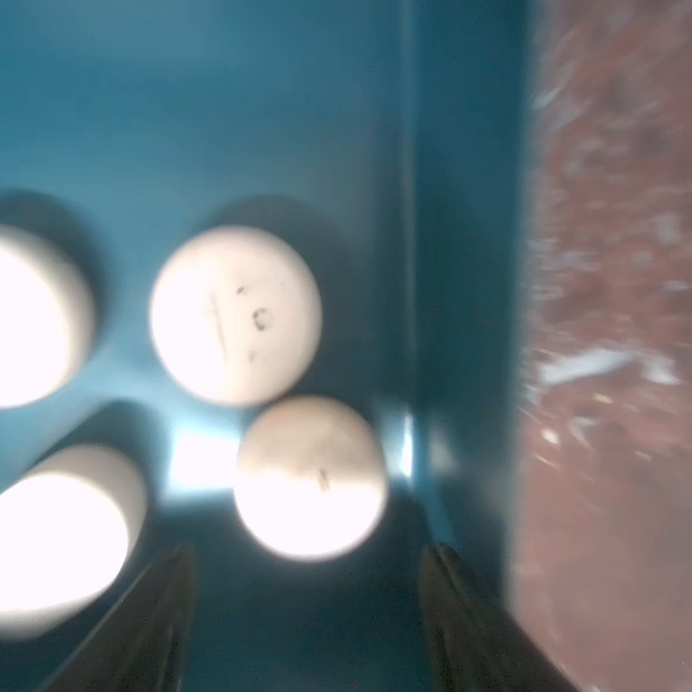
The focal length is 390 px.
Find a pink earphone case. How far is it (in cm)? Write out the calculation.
Pixel: (310, 477)
Opposite edges: (311, 395), (311, 560)
Apparent span = 560 - 395 = 165 px
Physical span ≈ 4.9 cm
Depth = focal length * physical span / apparent span = 390 * 4.9 / 165 = 11.6 cm
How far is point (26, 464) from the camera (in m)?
0.138
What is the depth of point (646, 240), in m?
0.132
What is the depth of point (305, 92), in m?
0.117
